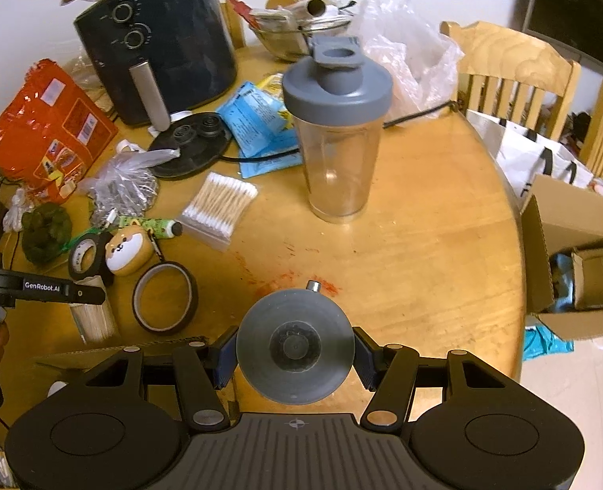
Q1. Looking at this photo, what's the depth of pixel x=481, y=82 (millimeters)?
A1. 465

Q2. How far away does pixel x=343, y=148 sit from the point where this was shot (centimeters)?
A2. 23.4

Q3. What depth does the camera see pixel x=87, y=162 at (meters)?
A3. 0.438

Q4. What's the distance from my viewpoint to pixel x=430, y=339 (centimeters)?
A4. 26.5

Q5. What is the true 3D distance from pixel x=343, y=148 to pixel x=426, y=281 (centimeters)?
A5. 16.5

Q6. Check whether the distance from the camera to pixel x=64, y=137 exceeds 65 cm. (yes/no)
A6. No.

